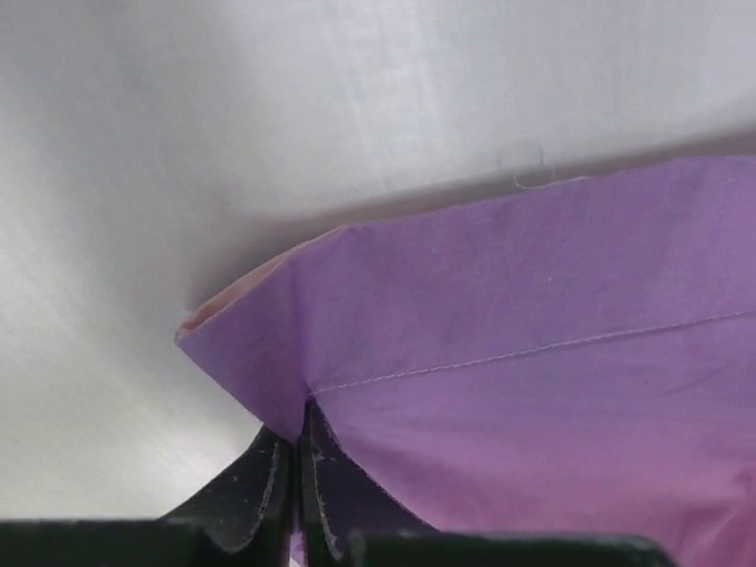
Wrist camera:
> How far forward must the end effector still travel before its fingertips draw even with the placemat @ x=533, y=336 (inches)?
Around 0.5 inches forward.
